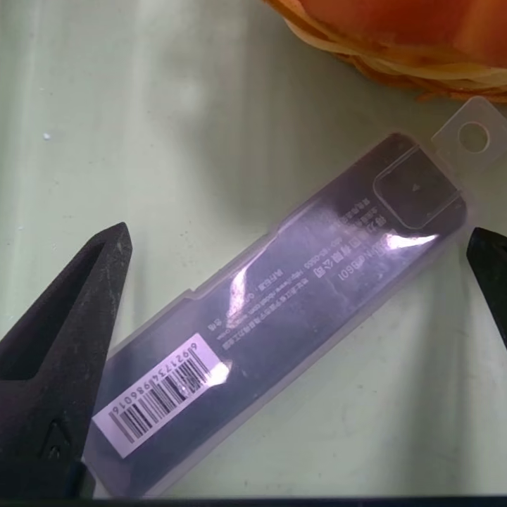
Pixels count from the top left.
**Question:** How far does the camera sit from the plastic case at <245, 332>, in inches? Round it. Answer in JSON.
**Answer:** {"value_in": 5}

